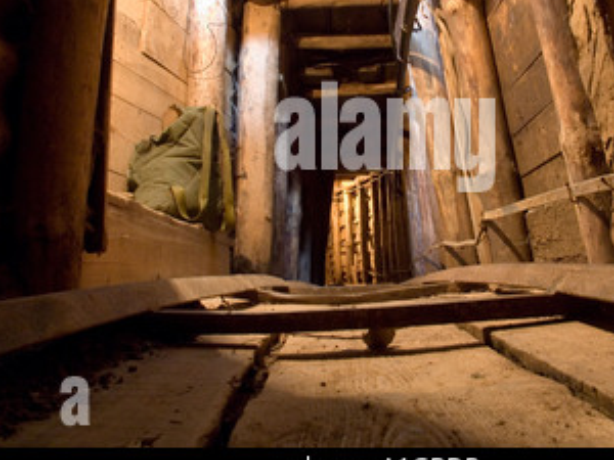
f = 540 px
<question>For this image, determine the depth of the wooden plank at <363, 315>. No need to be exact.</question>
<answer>around 0.9 metres</answer>
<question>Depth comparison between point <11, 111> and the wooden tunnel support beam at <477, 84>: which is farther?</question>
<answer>the wooden tunnel support beam at <477, 84></answer>
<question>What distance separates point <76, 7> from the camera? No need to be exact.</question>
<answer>around 0.9 metres</answer>
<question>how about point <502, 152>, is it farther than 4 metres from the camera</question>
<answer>nope</answer>
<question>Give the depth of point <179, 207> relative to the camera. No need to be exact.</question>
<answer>around 1.8 metres</answer>
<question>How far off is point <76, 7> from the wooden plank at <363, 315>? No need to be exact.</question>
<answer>around 0.7 metres</answer>
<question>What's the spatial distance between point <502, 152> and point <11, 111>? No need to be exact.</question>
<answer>around 1.3 metres</answer>
